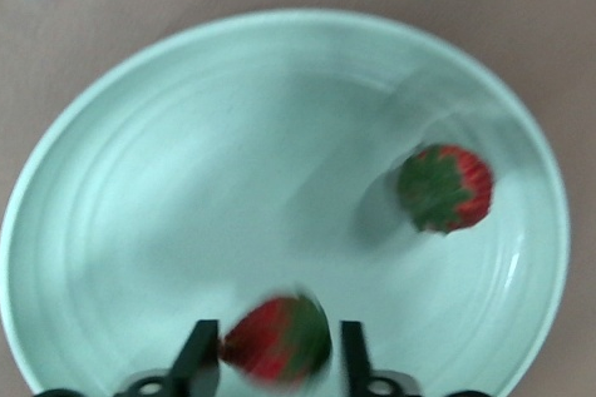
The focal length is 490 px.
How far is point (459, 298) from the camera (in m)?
0.203
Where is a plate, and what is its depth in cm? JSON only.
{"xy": [156, 211], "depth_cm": 17.8}
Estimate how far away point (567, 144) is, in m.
0.194
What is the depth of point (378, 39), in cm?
15.4
